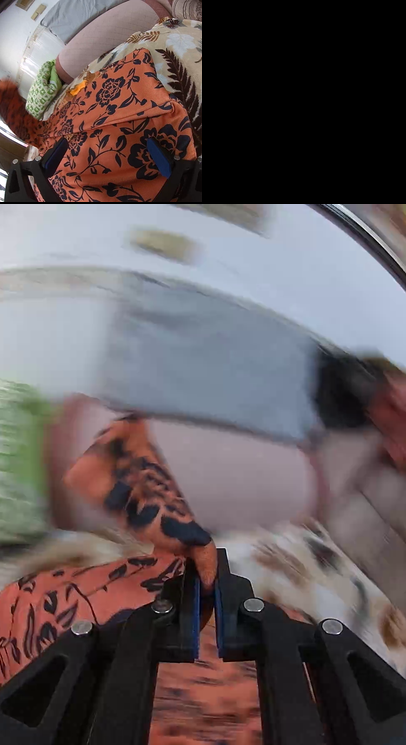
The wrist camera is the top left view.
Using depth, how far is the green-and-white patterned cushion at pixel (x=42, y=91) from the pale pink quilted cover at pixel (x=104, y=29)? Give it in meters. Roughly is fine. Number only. 0.49
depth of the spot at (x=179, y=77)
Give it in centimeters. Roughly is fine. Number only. 11
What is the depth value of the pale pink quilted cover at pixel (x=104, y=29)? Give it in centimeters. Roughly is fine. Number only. 39
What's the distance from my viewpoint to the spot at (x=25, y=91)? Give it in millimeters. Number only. 1047
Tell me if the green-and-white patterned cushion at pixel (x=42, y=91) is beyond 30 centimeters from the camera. Yep
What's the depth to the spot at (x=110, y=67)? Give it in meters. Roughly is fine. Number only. 0.26
